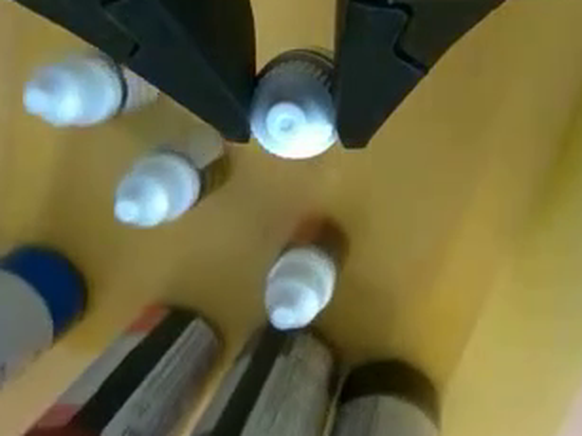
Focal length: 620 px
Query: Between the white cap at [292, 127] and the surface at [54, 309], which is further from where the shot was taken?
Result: the surface at [54, 309]
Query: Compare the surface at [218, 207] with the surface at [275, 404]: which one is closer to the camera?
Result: the surface at [275, 404]
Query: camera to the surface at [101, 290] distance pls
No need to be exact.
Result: 9 inches
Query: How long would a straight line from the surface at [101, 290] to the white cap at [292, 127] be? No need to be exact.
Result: 6 inches
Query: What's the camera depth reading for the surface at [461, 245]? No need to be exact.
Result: 7 inches
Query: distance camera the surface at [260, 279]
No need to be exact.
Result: 8 inches
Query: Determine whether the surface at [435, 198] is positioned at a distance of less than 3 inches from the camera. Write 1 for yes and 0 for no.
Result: 0
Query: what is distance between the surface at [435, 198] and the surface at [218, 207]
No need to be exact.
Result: 3 inches
